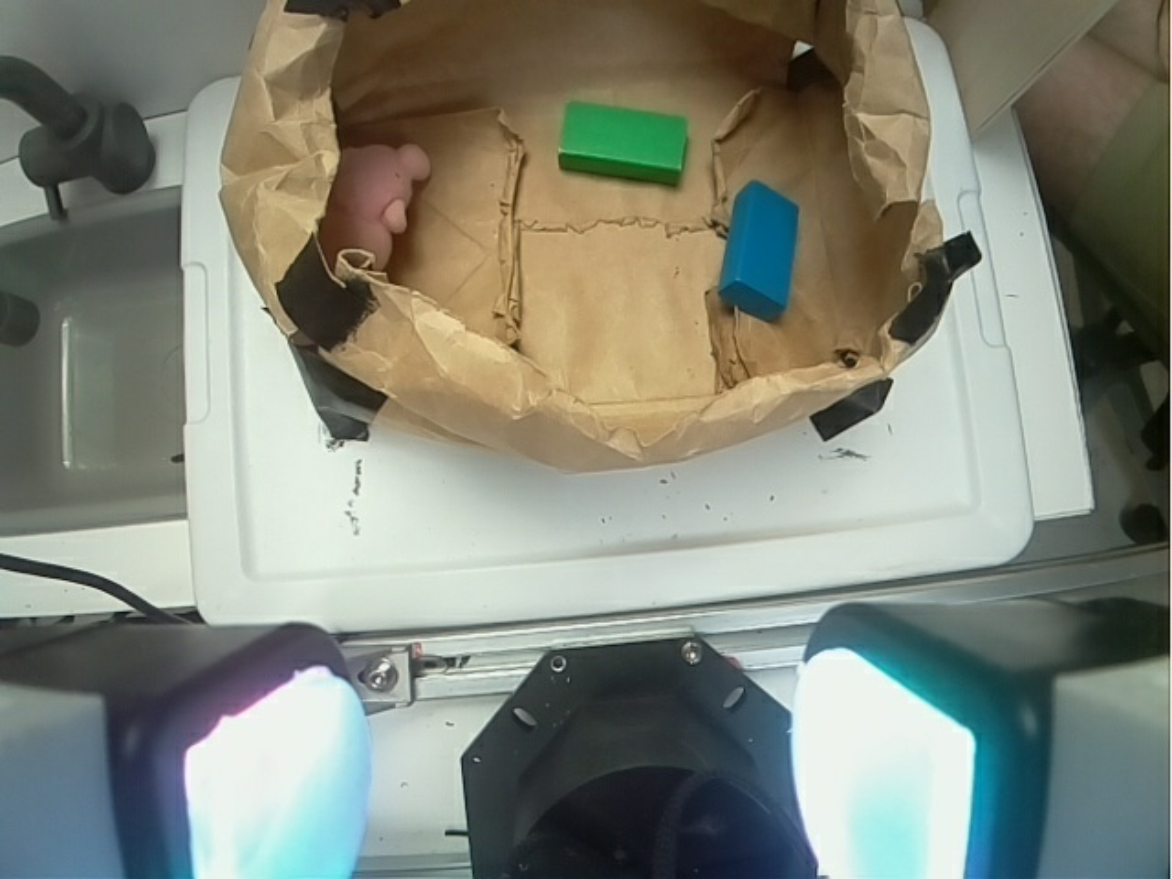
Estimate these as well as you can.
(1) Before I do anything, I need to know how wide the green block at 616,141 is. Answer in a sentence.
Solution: The real width of the green block at 616,141 is roughly 0.033 m.
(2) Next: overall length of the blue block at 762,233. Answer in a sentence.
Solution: From one end to the other, the blue block at 762,233 is roughly 0.062 m.
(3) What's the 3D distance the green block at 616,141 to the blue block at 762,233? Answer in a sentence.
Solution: Going straight from the green block at 616,141 to the blue block at 762,233 covers 0.085 m.
